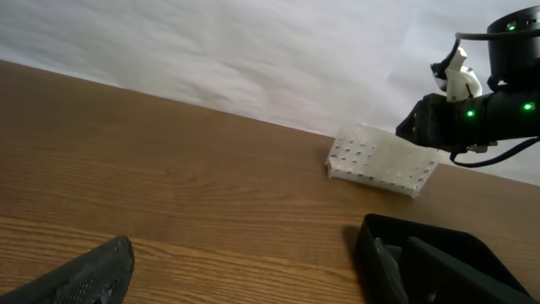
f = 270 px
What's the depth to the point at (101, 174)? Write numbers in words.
thirty-six centimetres
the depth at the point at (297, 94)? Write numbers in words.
sixty-one centimetres
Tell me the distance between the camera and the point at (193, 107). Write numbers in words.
sixty-one centimetres
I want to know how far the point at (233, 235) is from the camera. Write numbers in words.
thirty-three centimetres
